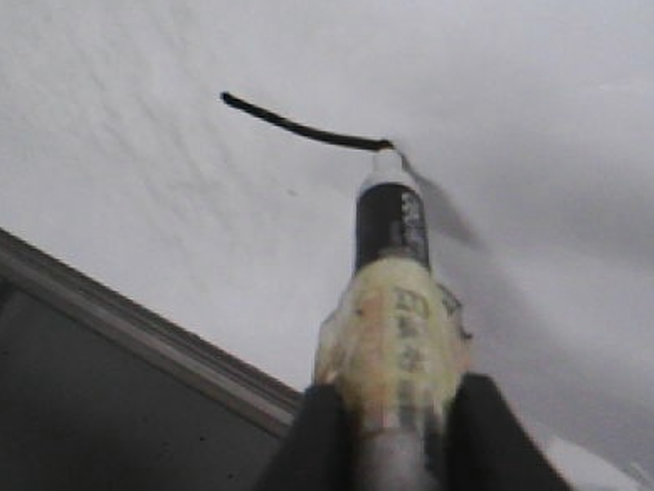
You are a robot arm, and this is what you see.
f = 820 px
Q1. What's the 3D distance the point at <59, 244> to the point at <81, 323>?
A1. Close to 2.8cm.

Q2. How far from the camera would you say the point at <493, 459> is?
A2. It's 8.9cm away.

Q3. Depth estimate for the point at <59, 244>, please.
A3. About 28.6cm from the camera.

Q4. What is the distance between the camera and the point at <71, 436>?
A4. Depth: 122.4cm.

